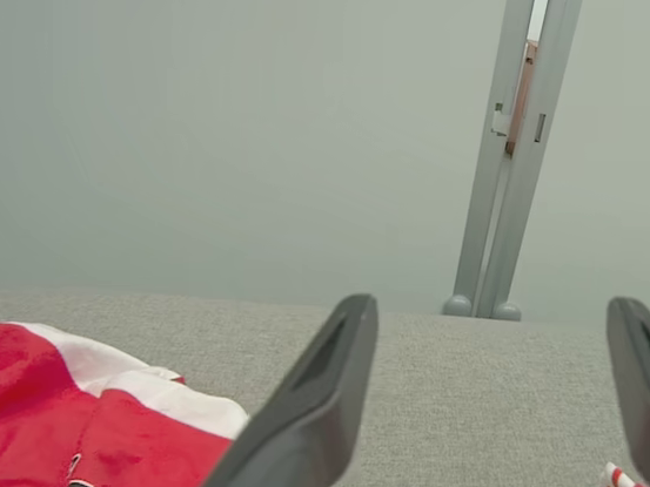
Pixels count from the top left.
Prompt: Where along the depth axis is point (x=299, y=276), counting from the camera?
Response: 78.3 centimeters

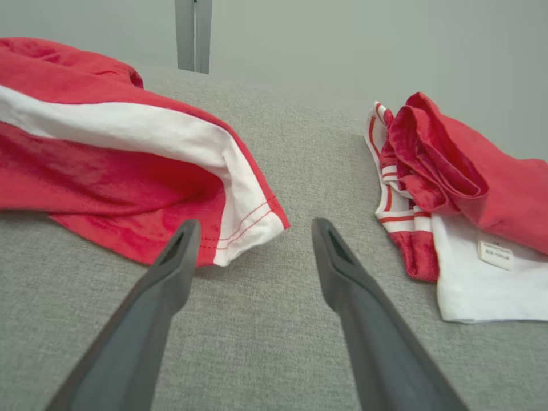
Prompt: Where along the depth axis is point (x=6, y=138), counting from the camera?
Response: 12.4 centimeters

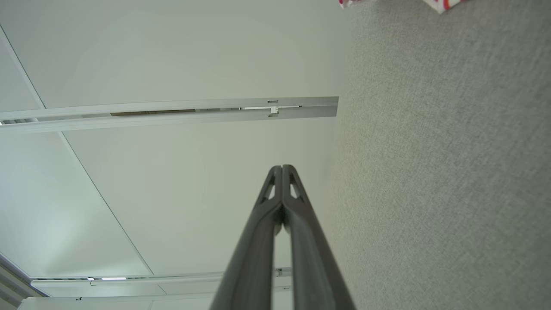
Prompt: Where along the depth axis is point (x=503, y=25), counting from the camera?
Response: 11.1 centimeters

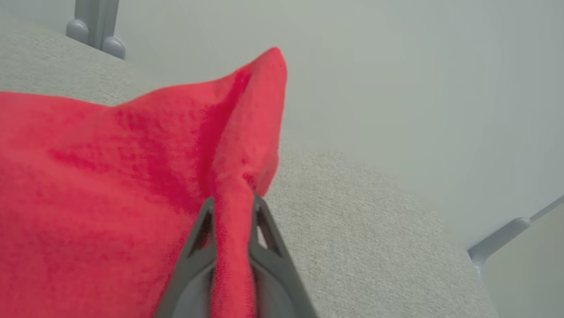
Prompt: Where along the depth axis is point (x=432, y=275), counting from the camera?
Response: 30.6 centimeters

